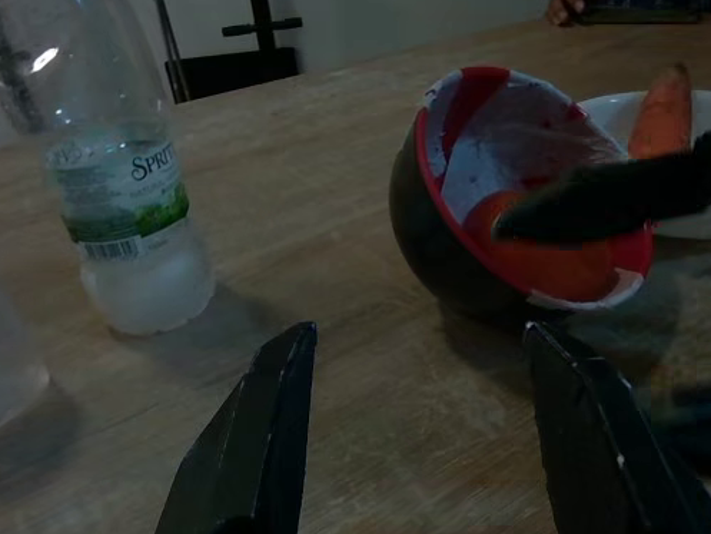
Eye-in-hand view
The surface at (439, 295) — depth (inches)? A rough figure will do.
Its depth is about 10 inches.
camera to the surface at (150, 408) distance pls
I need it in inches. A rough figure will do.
Estimated at 10 inches.
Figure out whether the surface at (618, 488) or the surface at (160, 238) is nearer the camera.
The surface at (618, 488) is closest.
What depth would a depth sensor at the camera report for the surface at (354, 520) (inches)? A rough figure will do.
About 8 inches.
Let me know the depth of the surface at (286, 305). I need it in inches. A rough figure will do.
12 inches from the camera.
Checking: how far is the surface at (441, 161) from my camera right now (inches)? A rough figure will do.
Maybe 11 inches.
